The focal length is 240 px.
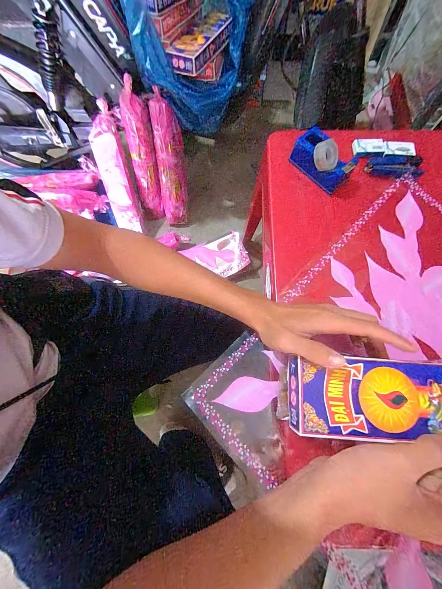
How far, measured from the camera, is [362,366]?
25.9 centimetres

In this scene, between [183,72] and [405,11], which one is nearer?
[183,72]

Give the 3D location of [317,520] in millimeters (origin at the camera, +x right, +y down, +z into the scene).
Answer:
(79, 182, 202)

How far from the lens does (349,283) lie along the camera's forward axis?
366 mm

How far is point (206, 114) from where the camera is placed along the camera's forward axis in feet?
2.31

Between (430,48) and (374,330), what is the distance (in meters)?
1.20

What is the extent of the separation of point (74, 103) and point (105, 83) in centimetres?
15.3

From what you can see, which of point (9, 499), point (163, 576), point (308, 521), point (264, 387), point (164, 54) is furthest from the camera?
point (164, 54)

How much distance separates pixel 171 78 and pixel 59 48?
31.0cm

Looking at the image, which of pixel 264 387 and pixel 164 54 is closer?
pixel 264 387

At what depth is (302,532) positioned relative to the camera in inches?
8.05

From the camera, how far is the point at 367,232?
38.9 centimetres

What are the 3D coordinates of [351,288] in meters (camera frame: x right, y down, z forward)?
(0.201, -0.013, 0.364)

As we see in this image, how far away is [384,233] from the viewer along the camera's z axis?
1.269 feet

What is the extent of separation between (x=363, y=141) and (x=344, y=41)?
1.908 feet

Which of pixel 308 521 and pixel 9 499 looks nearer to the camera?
pixel 308 521

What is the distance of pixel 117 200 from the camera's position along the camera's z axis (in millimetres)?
838

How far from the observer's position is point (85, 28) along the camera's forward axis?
0.58 meters

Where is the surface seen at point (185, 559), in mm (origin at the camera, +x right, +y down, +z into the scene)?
(-33, 248, 241)

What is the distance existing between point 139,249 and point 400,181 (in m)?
0.46

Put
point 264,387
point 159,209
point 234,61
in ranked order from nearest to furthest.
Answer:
1. point 264,387
2. point 234,61
3. point 159,209

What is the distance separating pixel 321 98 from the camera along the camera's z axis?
2.729 ft

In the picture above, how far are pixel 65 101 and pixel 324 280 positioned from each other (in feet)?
3.12
